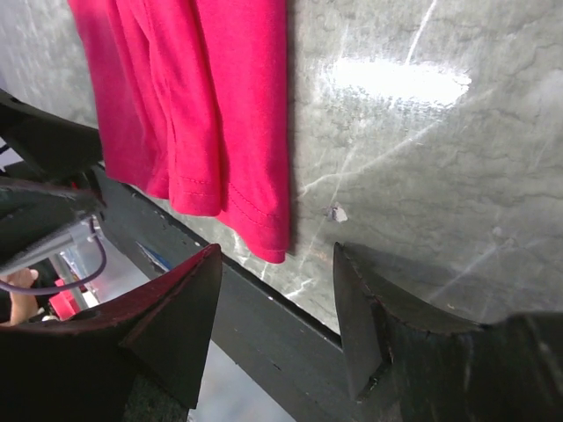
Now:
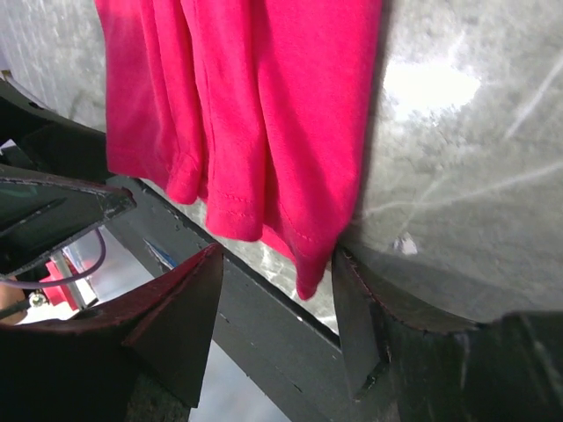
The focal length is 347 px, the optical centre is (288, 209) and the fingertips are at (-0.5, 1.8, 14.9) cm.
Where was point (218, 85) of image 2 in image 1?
[176, 87]
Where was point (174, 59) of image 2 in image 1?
[144, 68]
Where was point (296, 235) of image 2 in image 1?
[252, 213]
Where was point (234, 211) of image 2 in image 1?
[196, 192]
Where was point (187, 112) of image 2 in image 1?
[160, 114]
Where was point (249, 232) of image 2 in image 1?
[211, 209]
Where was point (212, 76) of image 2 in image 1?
[170, 79]
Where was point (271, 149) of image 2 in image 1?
[220, 138]
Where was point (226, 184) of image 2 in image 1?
[188, 170]
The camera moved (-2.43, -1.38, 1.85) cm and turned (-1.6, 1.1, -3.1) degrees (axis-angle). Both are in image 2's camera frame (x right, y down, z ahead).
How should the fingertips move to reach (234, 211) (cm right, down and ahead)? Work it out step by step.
Match in image 1: (196, 192)
Lens distortion: small
Corrected for the turn = (196, 192) rotated by (1.6, -1.1, 3.1) degrees = (190, 177)
Parallax in x = 190 − 234 = -44 px
Pixels from centre = 190 − 288 = -98 px
Depth = (focal length × move right − pixels from centre × move ahead) / parallax = (347 × (-2.43) − (-98) × 1.85) / (-44) = (-843.21 − (-181.3)) / (-44) = -661.91 / (-44) = 15.0 cm
Right of the camera = (x − centre x) × depth / focal length = (234 − 288) × 15.0 / 347 = -2.3 cm
Down from the camera = (y − centre y) × depth / focal length = (211 − 209) × 15.0 / 347 = 0.1 cm
From the fingertips = (right, down, depth) − fingertips = (-2.3, 0.1, 15.0) − (-0.5, 1.8, 14.9) = (-1.8, -1.7, 0.1) cm
Between the fingers? maybe
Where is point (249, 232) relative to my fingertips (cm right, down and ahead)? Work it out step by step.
Match in image 1: (211, 209)
Lens distortion: small
Corrected for the turn = (211, 209) rotated by (1.6, -1.1, 3.1) degrees = (204, 195)
Parallax in x = 204 − 249 = -45 px
Pixels from centre = 204 − 288 = -84 px
Depth = (focal length × move right − pixels from centre × move ahead) / parallax = (347 × (-2.43) − (-84) × 1.85) / (-45) = (-843.21 − (-155.4)) / (-45) = -687.81 / (-45) = 15.3 cm
Right of the camera = (x − centre x) × depth / focal length = (249 − 288) × 15.3 / 347 = -1.7 cm
Down from the camera = (y − centre y) × depth / focal length = (232 − 209) × 15.3 / 347 = 1.0 cm
From the fingertips = (right, down, depth) − fingertips = (-1.7, 1.0, 15.3) − (-0.5, 1.8, 14.9) = (-1.2, -0.8, 0.4) cm
Between the fingers? maybe
